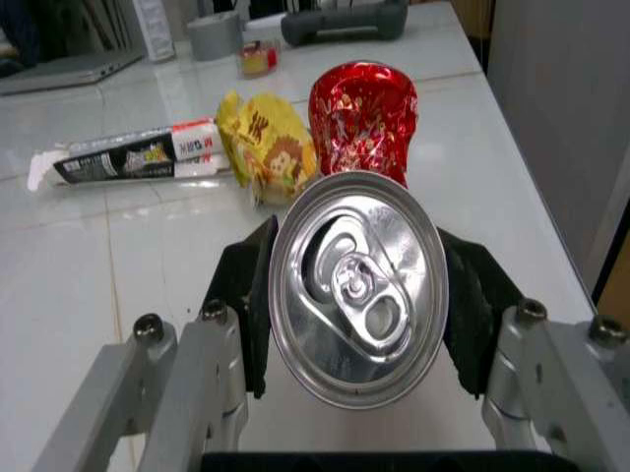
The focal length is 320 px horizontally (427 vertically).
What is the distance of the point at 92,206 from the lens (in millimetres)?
264

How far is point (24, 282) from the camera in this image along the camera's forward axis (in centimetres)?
20.7

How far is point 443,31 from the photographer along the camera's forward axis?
0.462 meters

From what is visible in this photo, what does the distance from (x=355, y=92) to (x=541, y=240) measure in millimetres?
116

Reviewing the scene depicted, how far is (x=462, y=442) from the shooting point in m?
0.110

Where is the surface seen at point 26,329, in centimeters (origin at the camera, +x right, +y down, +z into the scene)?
(-16.0, 3.9, 17.6)

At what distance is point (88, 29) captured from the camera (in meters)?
2.526

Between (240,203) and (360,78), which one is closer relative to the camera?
(360,78)

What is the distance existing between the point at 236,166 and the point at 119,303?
0.108 metres

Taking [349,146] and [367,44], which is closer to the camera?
[349,146]

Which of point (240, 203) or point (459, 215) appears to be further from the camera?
point (240, 203)

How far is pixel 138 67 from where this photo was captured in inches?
25.00

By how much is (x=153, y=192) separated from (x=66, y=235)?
0.065 metres

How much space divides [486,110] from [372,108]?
19.3cm

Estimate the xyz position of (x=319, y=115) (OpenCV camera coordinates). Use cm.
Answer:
(0.3, -3.9, 13.7)

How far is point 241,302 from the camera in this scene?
87 mm

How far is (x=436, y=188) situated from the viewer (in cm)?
20.7

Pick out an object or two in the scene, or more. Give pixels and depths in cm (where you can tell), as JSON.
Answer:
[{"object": "long white-and-black wrapper", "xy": [129, 160], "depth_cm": 26.8}, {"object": "red wrapper", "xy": [362, 113], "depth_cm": 13.2}, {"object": "yellow wrapper", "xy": [266, 147], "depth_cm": 23.0}, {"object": "silver can", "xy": [358, 290]}]
